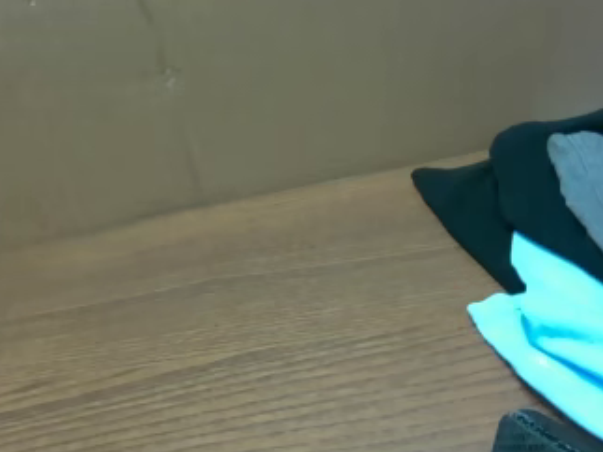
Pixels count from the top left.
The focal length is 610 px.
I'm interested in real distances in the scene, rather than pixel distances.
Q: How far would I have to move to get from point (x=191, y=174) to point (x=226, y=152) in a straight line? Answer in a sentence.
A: In the real scene, point (x=191, y=174) and point (x=226, y=152) are separated by 46 mm, point to point.
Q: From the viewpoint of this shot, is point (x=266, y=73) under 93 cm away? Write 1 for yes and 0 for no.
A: 1
